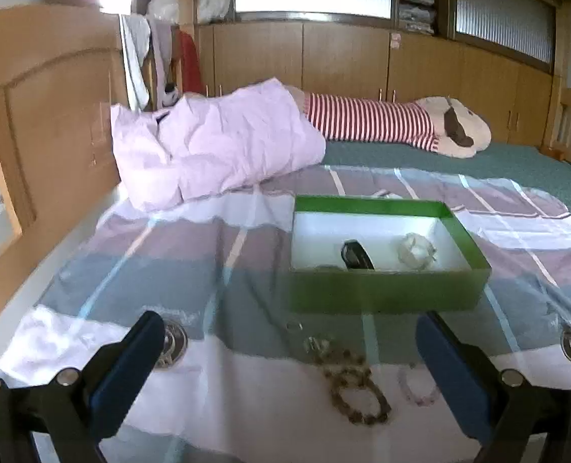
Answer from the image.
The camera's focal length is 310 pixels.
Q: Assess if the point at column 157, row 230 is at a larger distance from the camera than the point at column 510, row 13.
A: Nope
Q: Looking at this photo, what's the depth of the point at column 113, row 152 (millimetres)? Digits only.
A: 633
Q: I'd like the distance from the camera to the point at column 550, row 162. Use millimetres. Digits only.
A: 1069
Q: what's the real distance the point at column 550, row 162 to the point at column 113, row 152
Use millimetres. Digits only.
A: 1752
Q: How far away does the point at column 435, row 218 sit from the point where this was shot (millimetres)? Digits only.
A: 520
